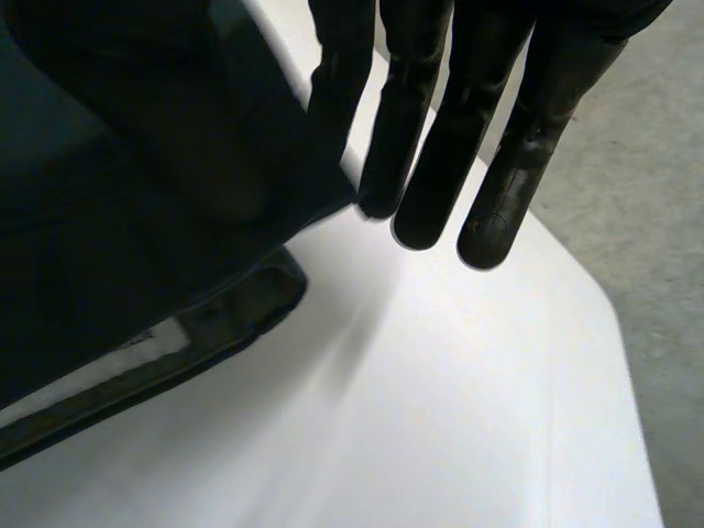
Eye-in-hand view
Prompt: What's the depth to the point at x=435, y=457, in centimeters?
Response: 20.0

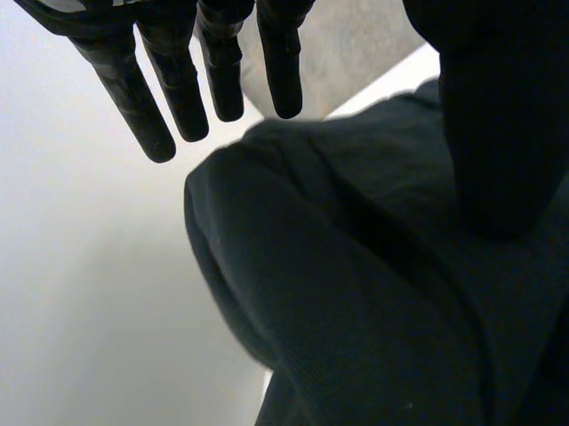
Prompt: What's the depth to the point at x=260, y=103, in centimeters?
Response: 58.4

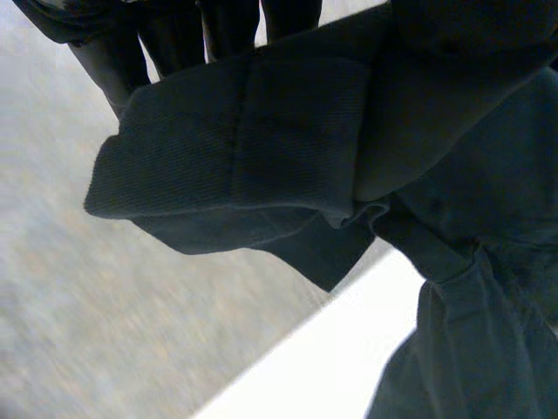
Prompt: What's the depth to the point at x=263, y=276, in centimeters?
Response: 72.5

